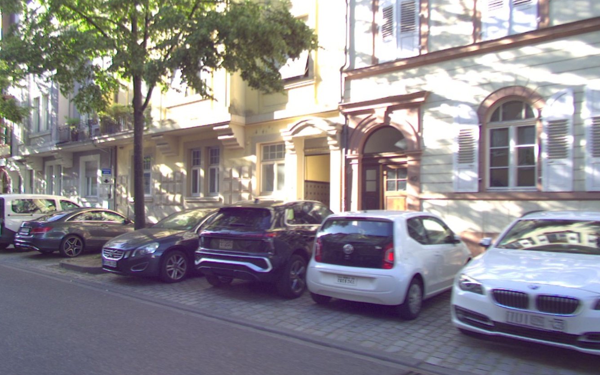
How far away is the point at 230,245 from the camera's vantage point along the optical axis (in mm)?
7181

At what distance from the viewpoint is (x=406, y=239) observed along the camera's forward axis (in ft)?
20.5

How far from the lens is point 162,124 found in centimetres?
1728

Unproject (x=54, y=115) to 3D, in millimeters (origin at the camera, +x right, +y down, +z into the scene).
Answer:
(-13059, -3721, 22842)

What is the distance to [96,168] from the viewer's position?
22.1 m

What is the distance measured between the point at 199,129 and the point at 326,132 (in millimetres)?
5541

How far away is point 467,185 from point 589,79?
3186mm

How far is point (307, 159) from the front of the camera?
49.5ft

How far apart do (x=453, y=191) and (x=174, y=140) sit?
1103cm

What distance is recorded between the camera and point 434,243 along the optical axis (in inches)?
269

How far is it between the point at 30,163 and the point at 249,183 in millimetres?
17016

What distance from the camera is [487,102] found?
11.3 meters

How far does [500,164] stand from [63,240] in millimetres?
11492

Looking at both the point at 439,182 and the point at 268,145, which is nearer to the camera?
the point at 439,182

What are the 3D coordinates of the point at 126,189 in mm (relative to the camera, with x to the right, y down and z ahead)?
(-8022, 104, 20103)

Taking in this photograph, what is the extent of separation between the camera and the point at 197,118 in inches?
631

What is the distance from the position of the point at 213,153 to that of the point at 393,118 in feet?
24.7

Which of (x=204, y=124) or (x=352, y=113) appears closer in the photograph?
(x=352, y=113)

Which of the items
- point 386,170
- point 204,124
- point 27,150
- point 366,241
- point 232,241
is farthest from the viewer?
point 27,150

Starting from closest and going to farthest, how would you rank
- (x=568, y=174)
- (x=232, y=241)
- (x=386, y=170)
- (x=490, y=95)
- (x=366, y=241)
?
(x=366, y=241) < (x=232, y=241) < (x=568, y=174) < (x=490, y=95) < (x=386, y=170)

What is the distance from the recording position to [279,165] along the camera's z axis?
1567 cm

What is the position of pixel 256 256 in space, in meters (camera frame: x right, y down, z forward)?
(-0.68, 1.06, 7.02)
